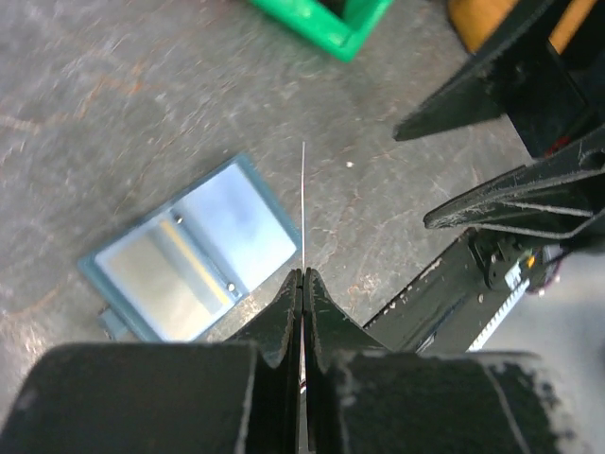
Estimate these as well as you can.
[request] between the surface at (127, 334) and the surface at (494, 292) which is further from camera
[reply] surface at (494, 292)
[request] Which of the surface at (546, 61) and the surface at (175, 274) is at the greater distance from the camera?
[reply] surface at (175, 274)
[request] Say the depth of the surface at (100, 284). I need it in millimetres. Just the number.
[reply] 272
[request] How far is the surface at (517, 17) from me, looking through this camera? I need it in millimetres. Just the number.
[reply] 185
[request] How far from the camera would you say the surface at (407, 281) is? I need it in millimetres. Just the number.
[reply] 421
